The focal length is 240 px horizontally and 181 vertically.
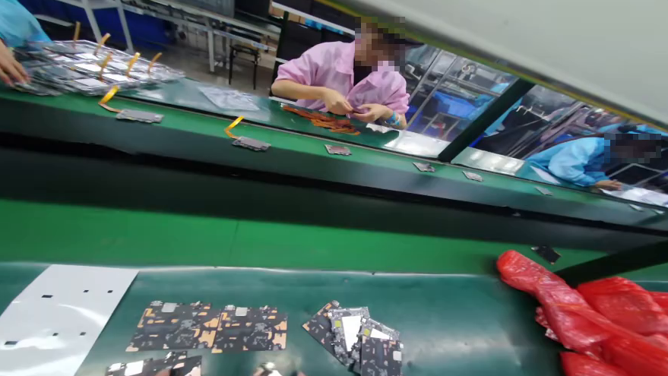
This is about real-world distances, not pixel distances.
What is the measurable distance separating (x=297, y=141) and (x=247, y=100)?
362 millimetres

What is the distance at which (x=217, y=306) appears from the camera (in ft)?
1.058

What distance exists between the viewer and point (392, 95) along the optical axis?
1.145 m

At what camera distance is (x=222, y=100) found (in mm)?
901

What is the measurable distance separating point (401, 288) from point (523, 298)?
34.1 cm

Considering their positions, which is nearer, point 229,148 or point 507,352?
point 507,352

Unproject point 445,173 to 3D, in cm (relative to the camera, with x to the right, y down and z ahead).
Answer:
(46.3, -7.7, 103.2)

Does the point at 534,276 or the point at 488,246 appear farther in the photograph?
the point at 488,246

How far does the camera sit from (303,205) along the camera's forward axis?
570 mm

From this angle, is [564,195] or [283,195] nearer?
[283,195]

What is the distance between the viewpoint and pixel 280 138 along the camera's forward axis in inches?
31.74

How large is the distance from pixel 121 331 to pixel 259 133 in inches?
27.60

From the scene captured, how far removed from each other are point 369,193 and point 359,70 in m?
1.020

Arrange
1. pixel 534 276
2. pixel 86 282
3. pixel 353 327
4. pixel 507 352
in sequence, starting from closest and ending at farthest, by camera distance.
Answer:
1. pixel 353 327
2. pixel 507 352
3. pixel 534 276
4. pixel 86 282

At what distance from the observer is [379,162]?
90.6 centimetres

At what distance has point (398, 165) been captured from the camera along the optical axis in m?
0.944

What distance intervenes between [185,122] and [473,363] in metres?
0.983

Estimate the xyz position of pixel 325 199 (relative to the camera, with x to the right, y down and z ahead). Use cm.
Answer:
(-2.1, 4.1, 60.8)

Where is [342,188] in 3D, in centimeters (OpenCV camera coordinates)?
(2.3, 0.4, 66.7)

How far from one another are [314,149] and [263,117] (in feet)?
0.863

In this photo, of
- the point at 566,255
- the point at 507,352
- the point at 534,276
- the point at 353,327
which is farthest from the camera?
the point at 566,255

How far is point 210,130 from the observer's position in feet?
2.396

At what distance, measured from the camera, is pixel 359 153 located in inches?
35.91
